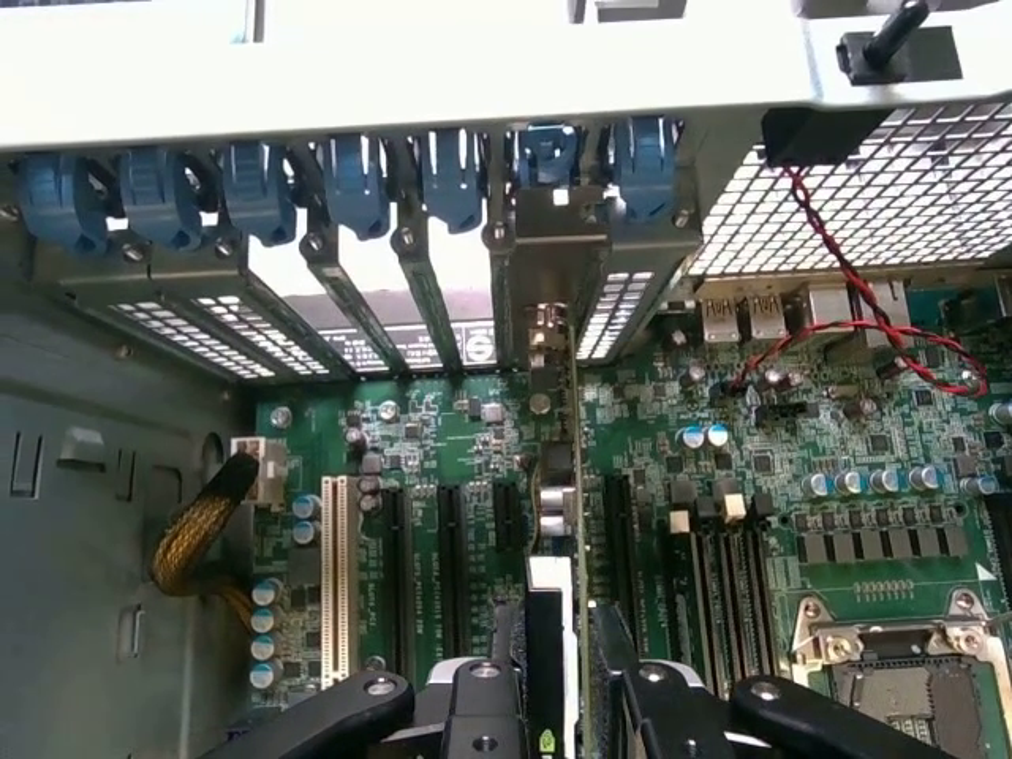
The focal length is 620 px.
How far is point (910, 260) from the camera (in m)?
0.21
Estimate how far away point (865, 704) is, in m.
0.21
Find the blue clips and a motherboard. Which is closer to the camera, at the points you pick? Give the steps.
Blue clips: at (449, 173), depth ≈ 12.5 cm
Motherboard: at (443, 426), depth ≈ 23.9 cm
Comparison: 12.5 < 23.9
Closer: blue clips
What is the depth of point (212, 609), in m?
0.21
